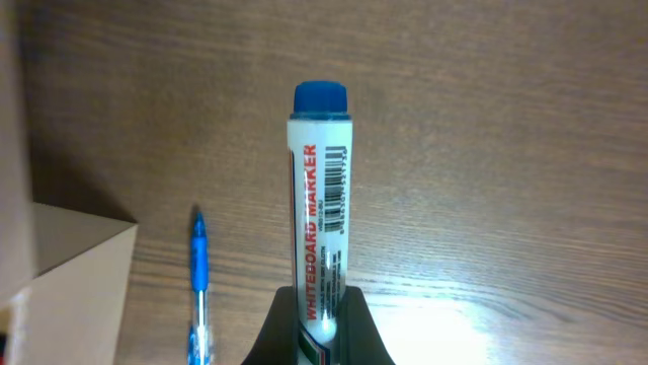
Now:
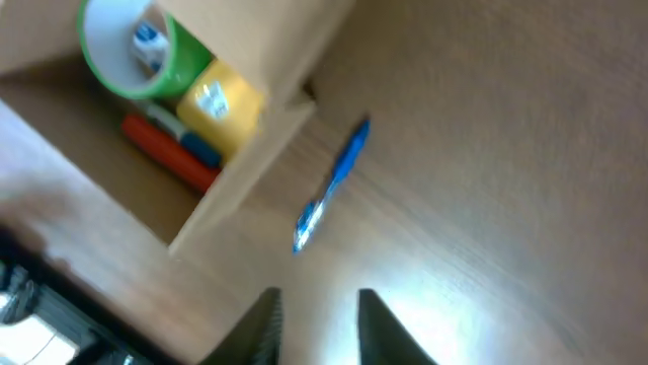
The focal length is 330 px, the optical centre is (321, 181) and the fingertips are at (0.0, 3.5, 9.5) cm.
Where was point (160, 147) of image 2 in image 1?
out of view
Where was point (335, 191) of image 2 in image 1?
[208, 302]
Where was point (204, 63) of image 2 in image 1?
out of view
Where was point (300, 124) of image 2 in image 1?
[131, 254]
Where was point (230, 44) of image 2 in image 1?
out of view
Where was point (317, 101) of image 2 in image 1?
[138, 222]
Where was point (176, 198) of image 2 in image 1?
out of view
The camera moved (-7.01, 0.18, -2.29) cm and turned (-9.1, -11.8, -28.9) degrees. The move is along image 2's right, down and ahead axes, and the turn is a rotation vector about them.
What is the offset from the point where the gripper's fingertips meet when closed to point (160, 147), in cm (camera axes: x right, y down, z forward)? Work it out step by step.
Match in image 1: out of view, so can't triangulate
Estimated depth ≈ 28.6 cm
Right of the camera = (x - centre x) · depth / focal length = (160 - 321) · 28.6 / 330 = -14.0 cm
Down from the camera = (y - centre y) · depth / focal length = (147 - 181) · 28.6 / 330 = -2.9 cm
Offset = (right, down, depth) - fingertips = (-14.0, -2.9, 28.6) - (0.0, 3.5, 9.5) = (-14.0, -6.4, 19.1) cm
Between the fingers? no
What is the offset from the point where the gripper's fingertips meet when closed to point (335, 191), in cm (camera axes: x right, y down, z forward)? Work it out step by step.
Match in image 1: (208, 302)
Lens distortion: small
Corrected for the turn = (208, 302) rotated by (9.1, 11.8, 28.9) degrees = (252, 195)
Disparity in x = 252 - 335 = -83 px
Pixels from centre = 252 - 321 = -69 px
Depth = (focal length · move right - pixels from centre · move ahead) / disparity = (330 · (-7.01) - (-69) · (-2.29)) / (-83) = (-2313.3 - 158.01) / (-83) = -2471.31 / (-83) = 29.8 cm
Right of the camera = (x - centre x) · depth / focal length = (335 - 321) · 29.8 / 330 = 1.3 cm
Down from the camera = (y - centre y) · depth / focal length = (191 - 181) · 29.8 / 330 = 0.9 cm
Offset = (right, down, depth) - fingertips = (1.3, 0.9, 29.8) - (0.0, 3.5, 9.5) = (1.3, -2.6, 20.3) cm
Between the fingers? no
